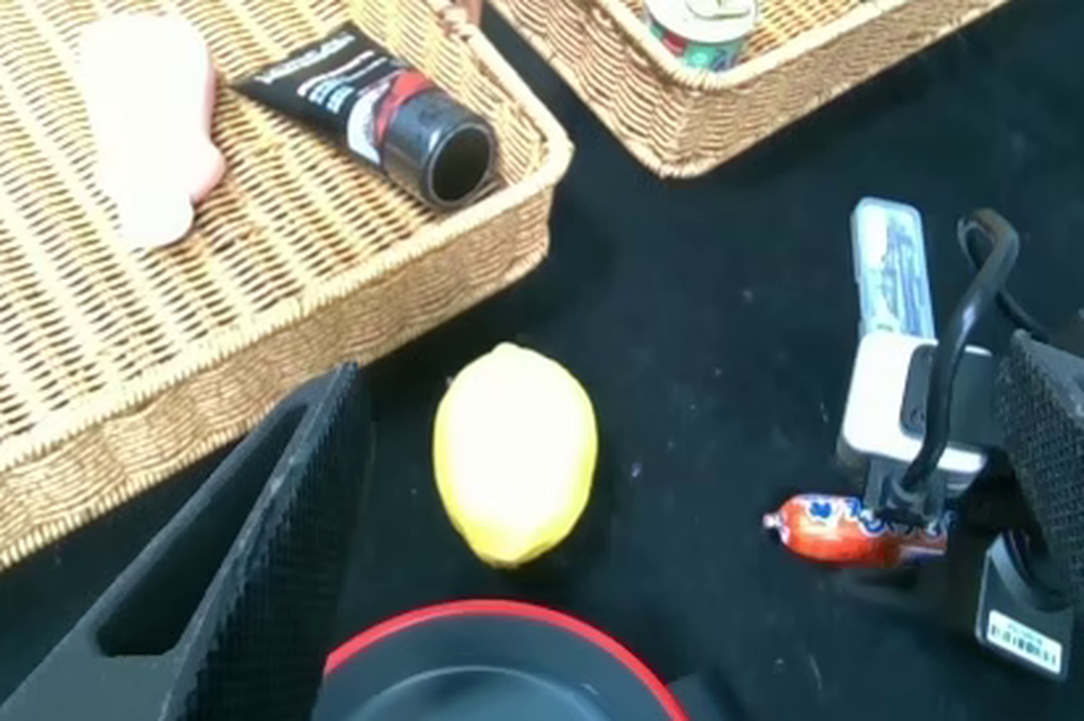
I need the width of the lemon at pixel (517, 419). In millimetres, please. Maybe 61 mm.
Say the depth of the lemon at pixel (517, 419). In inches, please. That's 12.6 in.
